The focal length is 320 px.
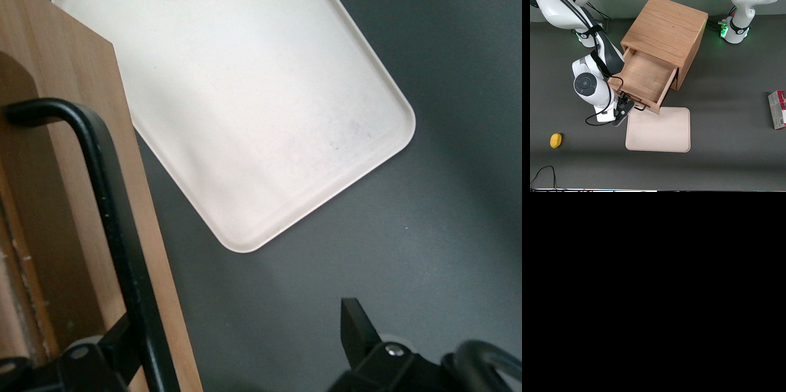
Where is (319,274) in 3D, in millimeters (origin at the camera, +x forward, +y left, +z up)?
(393, -68, -97)

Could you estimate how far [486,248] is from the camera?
372 mm

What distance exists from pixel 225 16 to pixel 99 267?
31.5 centimetres

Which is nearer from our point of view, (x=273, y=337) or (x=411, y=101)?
(x=411, y=101)

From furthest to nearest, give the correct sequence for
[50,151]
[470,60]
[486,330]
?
[486,330] → [470,60] → [50,151]

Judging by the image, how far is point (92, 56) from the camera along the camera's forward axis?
19.2 cm

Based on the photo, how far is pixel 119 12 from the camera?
36.1 cm

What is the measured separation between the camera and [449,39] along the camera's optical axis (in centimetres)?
34.0

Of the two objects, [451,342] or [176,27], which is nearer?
[176,27]

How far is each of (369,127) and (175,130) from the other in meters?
0.227

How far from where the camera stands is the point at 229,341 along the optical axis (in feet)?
1.369

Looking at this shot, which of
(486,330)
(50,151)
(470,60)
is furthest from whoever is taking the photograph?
(486,330)

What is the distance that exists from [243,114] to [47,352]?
304 mm

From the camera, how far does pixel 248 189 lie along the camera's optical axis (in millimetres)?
382

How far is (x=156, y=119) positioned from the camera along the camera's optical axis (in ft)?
1.237

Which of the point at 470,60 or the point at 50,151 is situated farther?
the point at 470,60

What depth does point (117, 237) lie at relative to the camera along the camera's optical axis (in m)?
0.116

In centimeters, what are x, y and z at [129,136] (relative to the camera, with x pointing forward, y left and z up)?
(21.1, 9.1, 4.1)

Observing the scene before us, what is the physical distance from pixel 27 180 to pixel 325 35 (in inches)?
12.88

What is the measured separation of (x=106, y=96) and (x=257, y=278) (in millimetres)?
279

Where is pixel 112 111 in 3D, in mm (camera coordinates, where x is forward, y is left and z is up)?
(197, 96, 54)

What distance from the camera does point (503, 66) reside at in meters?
0.340

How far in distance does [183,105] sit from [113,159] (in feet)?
0.884
